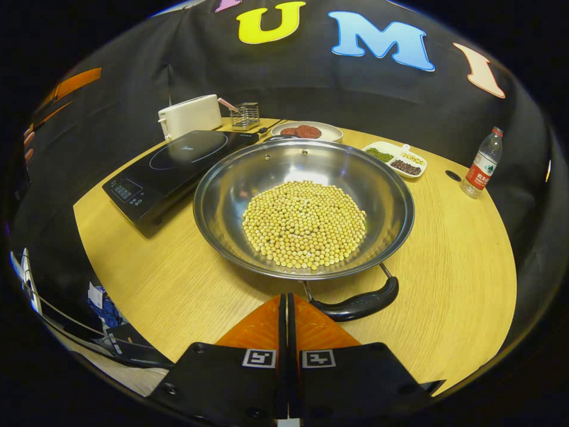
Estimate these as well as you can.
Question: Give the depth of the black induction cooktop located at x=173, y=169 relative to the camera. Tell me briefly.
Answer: The distance between the lens and the black induction cooktop located at x=173, y=169 is 12.0 in.

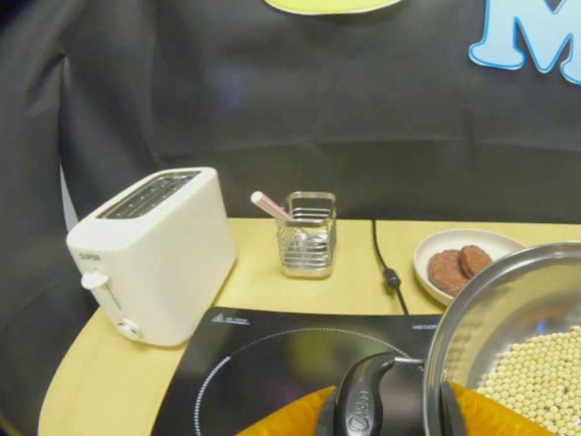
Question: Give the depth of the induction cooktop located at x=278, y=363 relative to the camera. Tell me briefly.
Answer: The distance between the lens and the induction cooktop located at x=278, y=363 is 10.4 in.

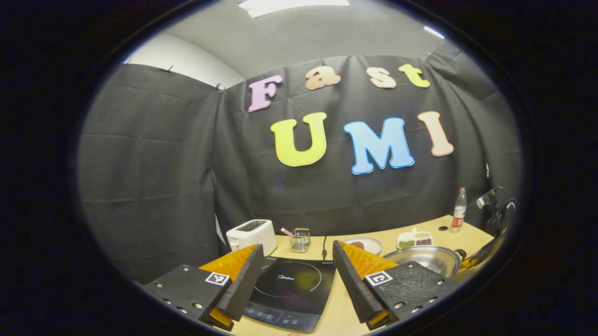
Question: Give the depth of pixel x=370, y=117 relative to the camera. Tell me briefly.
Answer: The distance between the lens and pixel x=370, y=117 is 30.3 in.

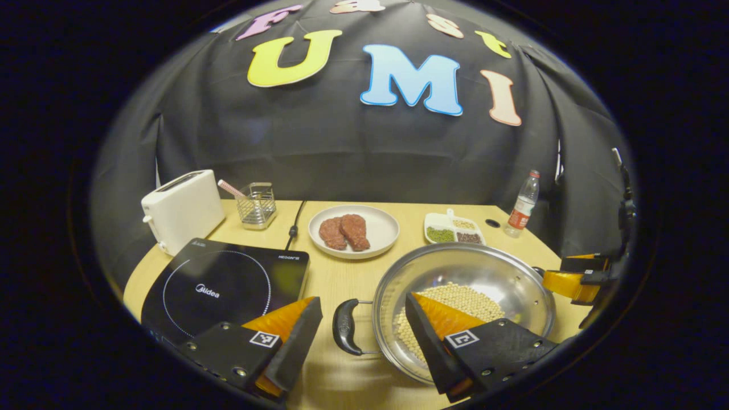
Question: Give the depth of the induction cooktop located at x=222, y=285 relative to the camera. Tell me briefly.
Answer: The distance between the lens and the induction cooktop located at x=222, y=285 is 7.5 in.

